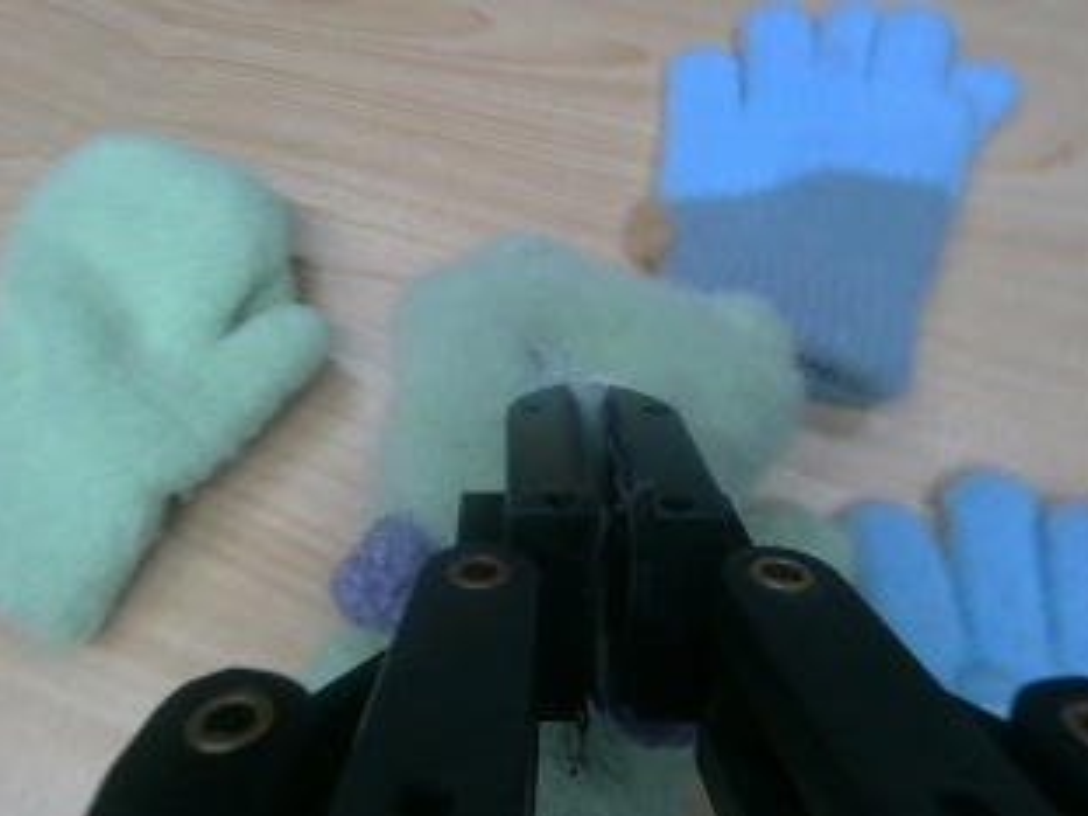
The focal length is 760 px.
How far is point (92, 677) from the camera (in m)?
0.155
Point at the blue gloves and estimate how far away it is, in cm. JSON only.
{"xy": [820, 194], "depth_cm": 17.9}
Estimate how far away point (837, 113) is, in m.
0.193
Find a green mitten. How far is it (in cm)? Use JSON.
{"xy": [592, 351], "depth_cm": 12.6}
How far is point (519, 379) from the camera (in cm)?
12.7
